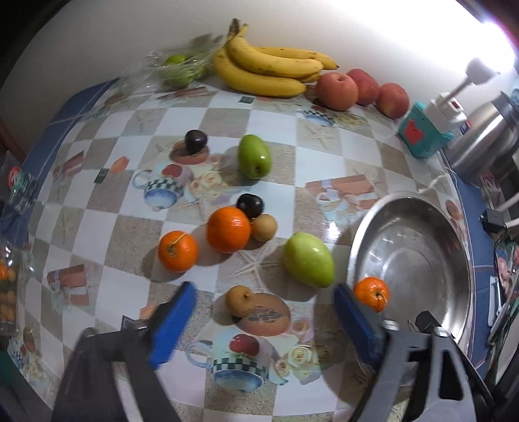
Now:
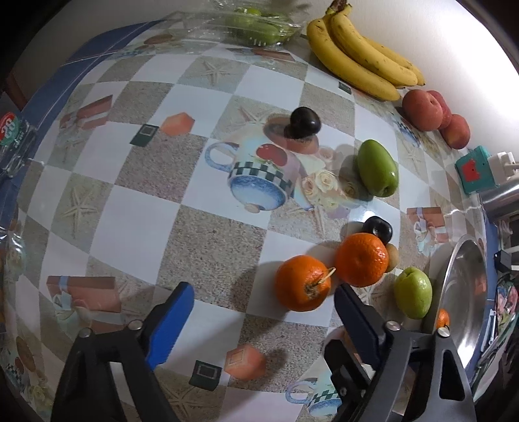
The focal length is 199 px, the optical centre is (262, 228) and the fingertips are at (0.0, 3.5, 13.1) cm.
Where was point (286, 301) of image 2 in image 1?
[166, 264]
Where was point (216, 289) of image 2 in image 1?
[134, 263]
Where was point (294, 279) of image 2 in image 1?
[162, 244]
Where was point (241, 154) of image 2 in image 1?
[153, 175]
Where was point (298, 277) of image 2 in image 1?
[164, 242]
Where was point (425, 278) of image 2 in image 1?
[312, 241]
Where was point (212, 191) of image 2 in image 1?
[135, 202]
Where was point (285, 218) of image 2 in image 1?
[177, 211]
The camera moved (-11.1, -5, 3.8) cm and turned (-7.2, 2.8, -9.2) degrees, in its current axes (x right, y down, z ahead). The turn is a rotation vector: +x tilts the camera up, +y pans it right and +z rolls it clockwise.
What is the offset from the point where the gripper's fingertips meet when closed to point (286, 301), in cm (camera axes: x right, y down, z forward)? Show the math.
Same point in image 1: (166, 264)
Lens distortion: too large to triangulate
Depth by eye ~ 11.5 cm
Right of the camera ~ 1.5 cm
Down from the camera ~ 4.4 cm
Offset = (right, down, depth) - fingertips = (1.5, 4.4, 11.5) - (0.0, 3.5, 13.1) = (1.5, 0.9, -1.6) cm
Between the fingers? yes
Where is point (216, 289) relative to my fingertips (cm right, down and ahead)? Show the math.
Same point in image 1: (134, 263)
Lens distortion: too large to triangulate
Depth by eye ~ 13.0 cm
Right of the camera ~ -3.2 cm
Down from the camera ~ 4.1 cm
Offset = (right, down, depth) - fingertips = (-3.2, 4.1, 13.0) - (0.0, 3.5, 13.1) = (-3.2, 0.6, -0.1) cm
Between the fingers? maybe
